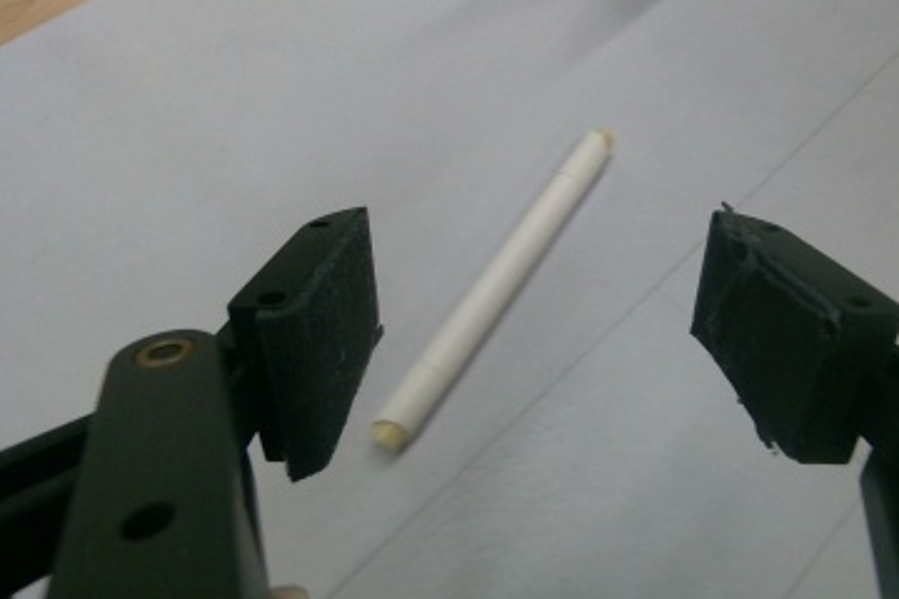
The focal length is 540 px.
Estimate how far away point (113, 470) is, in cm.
5.6
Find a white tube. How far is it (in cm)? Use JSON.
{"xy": [433, 373], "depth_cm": 17.9}
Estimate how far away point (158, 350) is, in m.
0.076
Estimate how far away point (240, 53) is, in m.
0.252
